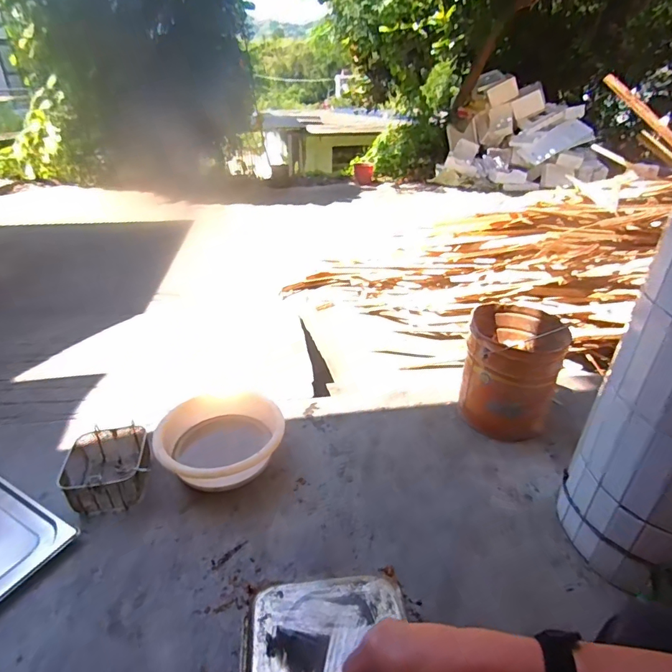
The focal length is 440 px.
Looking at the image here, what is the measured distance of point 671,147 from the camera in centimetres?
221.2

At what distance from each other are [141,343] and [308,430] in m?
1.530

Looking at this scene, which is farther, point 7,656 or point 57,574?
point 57,574

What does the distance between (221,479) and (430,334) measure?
1.833 meters

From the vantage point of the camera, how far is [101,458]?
1.414m

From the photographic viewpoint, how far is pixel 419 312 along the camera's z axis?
9.451ft

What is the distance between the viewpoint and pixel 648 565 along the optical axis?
0.872 m

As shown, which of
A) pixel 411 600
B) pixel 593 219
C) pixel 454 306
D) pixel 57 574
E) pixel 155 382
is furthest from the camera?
pixel 454 306

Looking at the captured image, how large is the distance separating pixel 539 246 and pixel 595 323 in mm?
559

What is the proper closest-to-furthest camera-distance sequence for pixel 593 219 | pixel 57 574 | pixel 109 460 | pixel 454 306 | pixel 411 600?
pixel 411 600
pixel 57 574
pixel 109 460
pixel 593 219
pixel 454 306

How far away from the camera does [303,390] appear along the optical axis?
171.2 centimetres

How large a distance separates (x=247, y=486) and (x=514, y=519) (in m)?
0.734

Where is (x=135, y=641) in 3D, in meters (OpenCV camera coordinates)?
(-0.435, 0.666, 0.951)

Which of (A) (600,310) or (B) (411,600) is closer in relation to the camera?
(B) (411,600)

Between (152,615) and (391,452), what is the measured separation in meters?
0.745

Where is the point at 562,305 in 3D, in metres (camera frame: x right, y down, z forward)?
(1.189, -0.161, 2.290)

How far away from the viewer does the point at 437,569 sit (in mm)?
1035

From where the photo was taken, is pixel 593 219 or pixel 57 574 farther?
pixel 593 219

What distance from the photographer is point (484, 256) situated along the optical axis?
2.710m

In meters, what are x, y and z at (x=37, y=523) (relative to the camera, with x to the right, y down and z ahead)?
(-0.845, 0.532, 1.238)

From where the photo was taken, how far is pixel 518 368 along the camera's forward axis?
1.267 meters

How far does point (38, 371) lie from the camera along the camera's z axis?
2206mm

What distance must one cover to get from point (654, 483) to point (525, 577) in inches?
14.50
